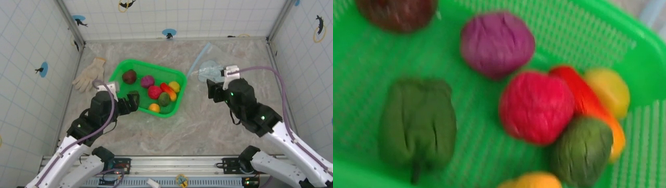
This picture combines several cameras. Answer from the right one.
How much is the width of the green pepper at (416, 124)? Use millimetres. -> Around 56 mm, I'd say.
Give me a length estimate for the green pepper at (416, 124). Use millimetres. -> Best guess, 81 mm.
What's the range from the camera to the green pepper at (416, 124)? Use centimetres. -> Its depth is about 23.1 cm.
